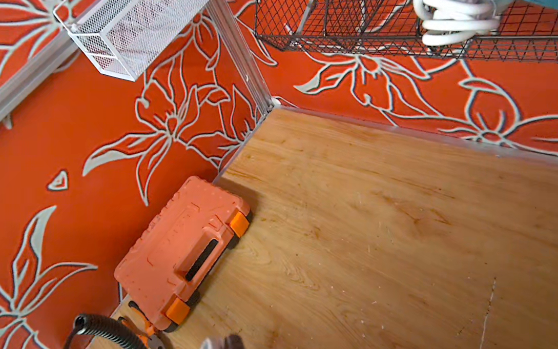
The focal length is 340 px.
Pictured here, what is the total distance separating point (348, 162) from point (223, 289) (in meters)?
0.335

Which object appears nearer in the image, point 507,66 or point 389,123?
point 507,66

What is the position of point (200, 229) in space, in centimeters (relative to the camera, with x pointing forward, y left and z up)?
(66.9, 16.1, -10.0)

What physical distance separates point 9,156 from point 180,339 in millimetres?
422

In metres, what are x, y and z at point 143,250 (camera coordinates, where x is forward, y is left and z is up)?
(0.685, 0.285, -0.148)

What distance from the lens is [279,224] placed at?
682 mm

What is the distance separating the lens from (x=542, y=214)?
53.8cm

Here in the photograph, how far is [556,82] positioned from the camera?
51.9 centimetres

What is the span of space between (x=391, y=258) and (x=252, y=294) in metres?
0.236

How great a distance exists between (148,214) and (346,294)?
456 mm

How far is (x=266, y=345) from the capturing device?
0.555m

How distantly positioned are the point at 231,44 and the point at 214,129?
19.6 cm

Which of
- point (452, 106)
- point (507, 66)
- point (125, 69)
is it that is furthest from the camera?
point (452, 106)

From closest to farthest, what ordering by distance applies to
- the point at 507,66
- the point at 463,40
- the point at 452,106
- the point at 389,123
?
1. the point at 463,40
2. the point at 507,66
3. the point at 452,106
4. the point at 389,123

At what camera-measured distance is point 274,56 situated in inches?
31.37

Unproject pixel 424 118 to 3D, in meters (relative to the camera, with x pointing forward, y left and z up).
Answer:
(0.684, -0.259, 0.099)

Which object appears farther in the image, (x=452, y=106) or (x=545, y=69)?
(x=452, y=106)

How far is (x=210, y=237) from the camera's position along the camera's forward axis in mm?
662

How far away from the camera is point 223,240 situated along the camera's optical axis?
0.655m

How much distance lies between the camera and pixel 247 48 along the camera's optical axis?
822 millimetres

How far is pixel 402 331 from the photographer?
0.508m

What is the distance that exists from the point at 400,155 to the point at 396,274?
219mm

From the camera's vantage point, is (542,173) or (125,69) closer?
(125,69)
